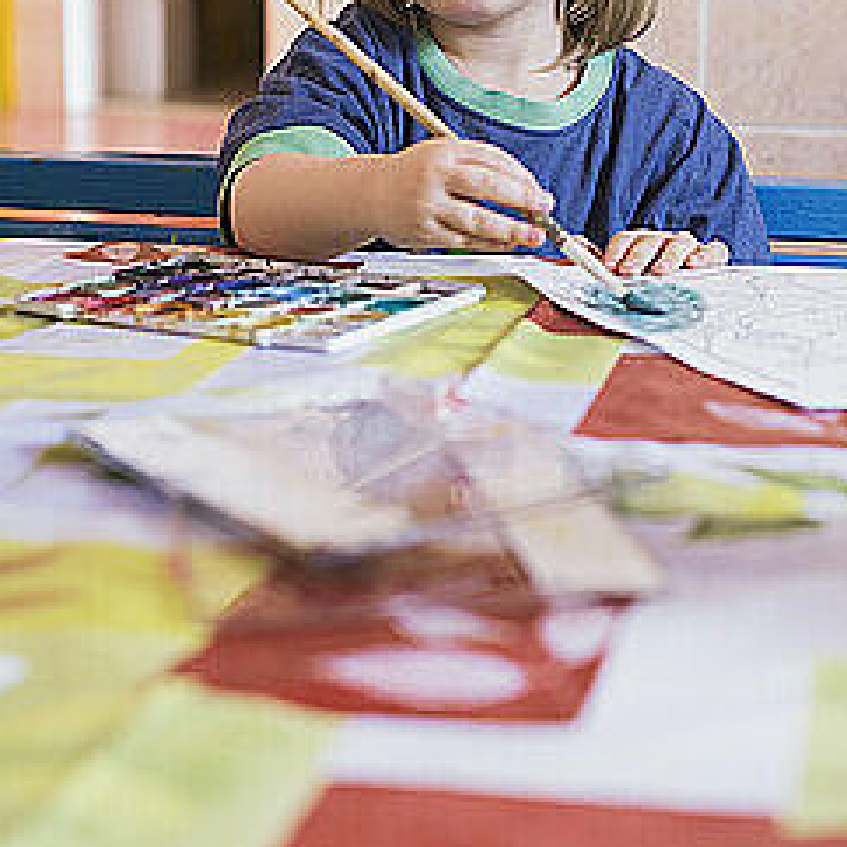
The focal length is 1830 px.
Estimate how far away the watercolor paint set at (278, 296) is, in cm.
87.6
